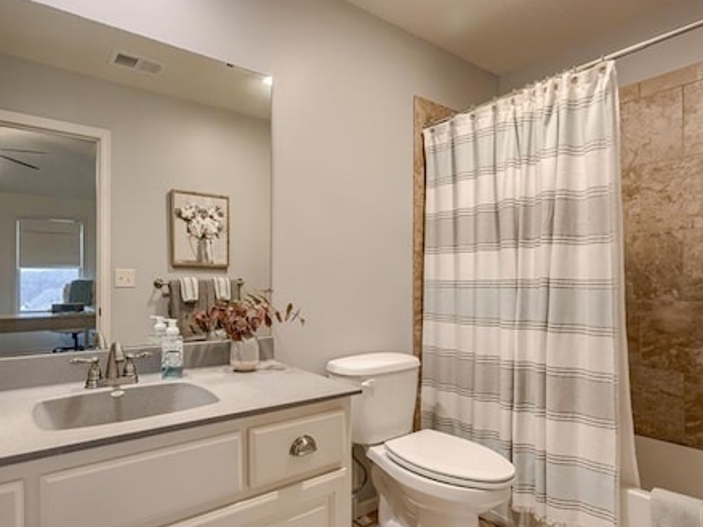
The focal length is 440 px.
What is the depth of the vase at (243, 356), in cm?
160.8
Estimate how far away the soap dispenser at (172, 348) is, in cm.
148.8
